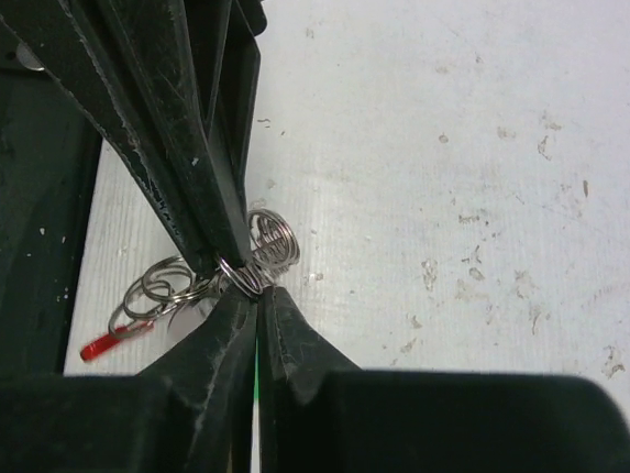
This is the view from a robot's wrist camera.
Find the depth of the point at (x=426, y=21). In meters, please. 0.383
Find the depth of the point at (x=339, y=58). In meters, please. 0.361
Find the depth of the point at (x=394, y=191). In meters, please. 0.339
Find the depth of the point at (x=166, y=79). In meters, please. 0.108
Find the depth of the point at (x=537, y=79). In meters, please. 0.386
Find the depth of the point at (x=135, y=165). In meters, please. 0.115
